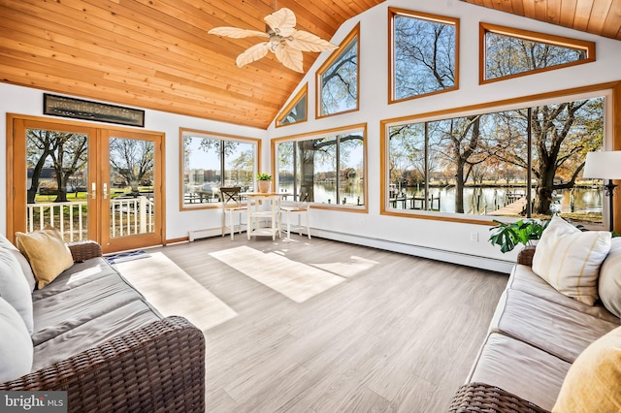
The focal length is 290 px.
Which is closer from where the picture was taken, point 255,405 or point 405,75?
point 255,405

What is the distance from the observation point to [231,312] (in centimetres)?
265

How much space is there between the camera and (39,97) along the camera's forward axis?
3.96m

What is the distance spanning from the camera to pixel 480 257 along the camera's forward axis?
3902mm

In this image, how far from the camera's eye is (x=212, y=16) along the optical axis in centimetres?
406

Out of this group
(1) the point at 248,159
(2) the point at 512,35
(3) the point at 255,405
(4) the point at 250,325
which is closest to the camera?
(3) the point at 255,405

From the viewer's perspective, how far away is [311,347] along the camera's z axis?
210cm

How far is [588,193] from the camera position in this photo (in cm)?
332

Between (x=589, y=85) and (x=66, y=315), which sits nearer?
(x=66, y=315)

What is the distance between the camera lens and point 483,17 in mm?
3775

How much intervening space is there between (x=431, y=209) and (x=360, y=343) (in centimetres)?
296

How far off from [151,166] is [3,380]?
16.0 ft

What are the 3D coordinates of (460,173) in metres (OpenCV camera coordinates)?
(2.14, -0.48, 4.19)

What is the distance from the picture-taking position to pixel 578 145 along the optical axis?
10.9 ft

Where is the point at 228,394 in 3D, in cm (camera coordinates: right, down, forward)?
(-46, 106, 165)

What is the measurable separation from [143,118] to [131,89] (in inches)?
21.1

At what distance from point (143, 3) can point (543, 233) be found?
4.79 m

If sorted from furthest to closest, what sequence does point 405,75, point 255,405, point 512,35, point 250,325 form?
point 405,75 → point 512,35 → point 250,325 → point 255,405

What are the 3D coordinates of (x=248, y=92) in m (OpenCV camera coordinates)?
(-1.18, -2.18, 5.62)

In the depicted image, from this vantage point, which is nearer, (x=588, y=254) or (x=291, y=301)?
(x=588, y=254)

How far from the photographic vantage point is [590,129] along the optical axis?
327 cm

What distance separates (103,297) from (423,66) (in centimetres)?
486

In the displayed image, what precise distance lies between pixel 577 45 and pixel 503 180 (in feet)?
5.28
